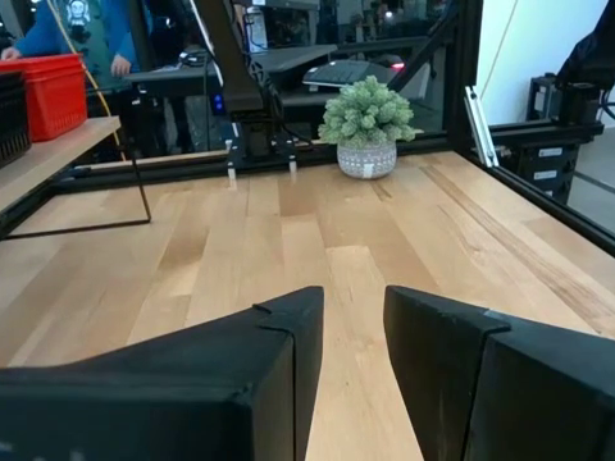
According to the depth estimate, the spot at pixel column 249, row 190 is 63.8 cm from the camera.
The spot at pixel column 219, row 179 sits 68.7 cm from the camera.
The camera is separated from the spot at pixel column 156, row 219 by 56.6 cm.
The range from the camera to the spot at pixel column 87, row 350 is 34.0 cm.
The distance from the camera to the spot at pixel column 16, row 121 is 33.4 cm.
